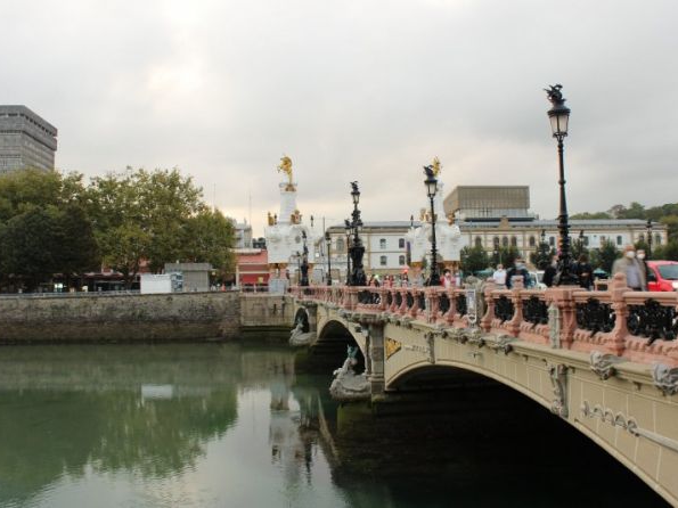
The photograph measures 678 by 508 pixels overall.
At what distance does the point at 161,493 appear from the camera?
51.3 feet

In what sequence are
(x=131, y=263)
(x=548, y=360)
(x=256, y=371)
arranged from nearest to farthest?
1. (x=548, y=360)
2. (x=256, y=371)
3. (x=131, y=263)

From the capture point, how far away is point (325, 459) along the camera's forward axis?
17826 millimetres

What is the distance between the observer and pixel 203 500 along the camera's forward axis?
1487 centimetres

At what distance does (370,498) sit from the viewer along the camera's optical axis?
46.8 feet

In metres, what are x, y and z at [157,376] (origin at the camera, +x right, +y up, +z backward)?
(-9.07, -6.13, -33.55)

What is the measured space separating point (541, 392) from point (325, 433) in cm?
1262

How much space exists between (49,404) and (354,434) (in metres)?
14.5

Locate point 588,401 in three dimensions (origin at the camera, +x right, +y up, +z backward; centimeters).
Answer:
(287, -170, -776)

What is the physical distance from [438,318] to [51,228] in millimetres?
45807

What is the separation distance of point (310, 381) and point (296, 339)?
19.3 ft

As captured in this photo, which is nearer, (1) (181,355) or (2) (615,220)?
(1) (181,355)

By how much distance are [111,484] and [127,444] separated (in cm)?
430

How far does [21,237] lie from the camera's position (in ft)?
168

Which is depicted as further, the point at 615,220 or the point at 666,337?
the point at 615,220

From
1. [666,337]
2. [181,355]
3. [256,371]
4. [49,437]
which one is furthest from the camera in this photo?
[181,355]

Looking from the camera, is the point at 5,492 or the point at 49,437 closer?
the point at 5,492

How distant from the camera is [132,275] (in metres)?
59.6

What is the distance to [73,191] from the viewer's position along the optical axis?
194 ft

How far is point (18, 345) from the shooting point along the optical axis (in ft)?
155

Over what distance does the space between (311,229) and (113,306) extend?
15527mm

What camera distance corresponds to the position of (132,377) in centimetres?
3341

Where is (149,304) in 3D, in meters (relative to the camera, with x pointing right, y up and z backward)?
(-13.65, -3.66, -48.35)
